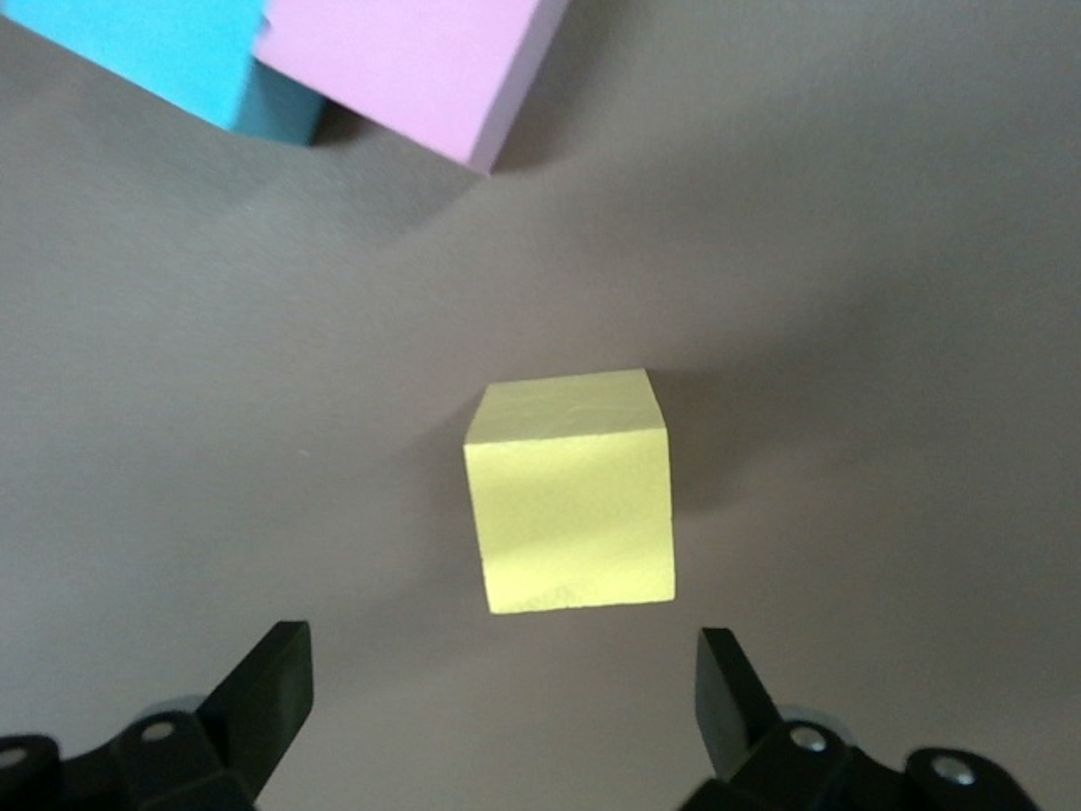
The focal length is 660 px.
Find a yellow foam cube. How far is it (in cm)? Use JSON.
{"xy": [564, 451], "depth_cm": 19.1}
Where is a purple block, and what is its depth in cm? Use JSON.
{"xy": [441, 71], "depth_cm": 16.4}
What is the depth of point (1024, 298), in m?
0.240
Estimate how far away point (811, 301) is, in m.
0.240
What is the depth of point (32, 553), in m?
0.275
